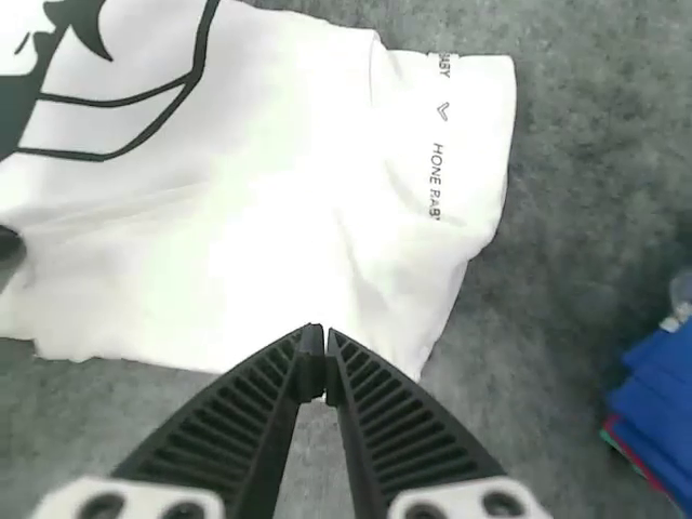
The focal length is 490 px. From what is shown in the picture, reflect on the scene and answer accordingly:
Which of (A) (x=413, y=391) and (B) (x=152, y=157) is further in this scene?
(B) (x=152, y=157)

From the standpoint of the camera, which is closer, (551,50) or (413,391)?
(413,391)

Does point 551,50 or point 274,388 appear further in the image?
point 551,50

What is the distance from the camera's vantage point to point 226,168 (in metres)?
0.178

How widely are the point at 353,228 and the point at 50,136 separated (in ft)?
0.390

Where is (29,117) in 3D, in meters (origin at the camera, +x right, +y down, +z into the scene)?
(-0.123, -0.054, 0.183)

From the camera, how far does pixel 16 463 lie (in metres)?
0.184

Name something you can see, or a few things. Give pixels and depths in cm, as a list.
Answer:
- white shirt (269, 194): 17.7 cm
- blue shirt (661, 400): 13.1 cm

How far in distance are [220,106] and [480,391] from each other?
0.475 feet

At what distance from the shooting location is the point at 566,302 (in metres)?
0.187

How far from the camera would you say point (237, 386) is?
10.6 cm

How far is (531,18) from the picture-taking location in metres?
0.190

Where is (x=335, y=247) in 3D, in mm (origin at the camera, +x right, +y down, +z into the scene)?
(-7, -5, 174)

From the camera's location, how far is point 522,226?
0.617ft

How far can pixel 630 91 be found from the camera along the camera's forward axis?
0.620 ft

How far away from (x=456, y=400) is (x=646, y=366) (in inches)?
2.77

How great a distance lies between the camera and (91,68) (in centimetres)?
18.3

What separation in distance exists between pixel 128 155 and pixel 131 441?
10.8 centimetres
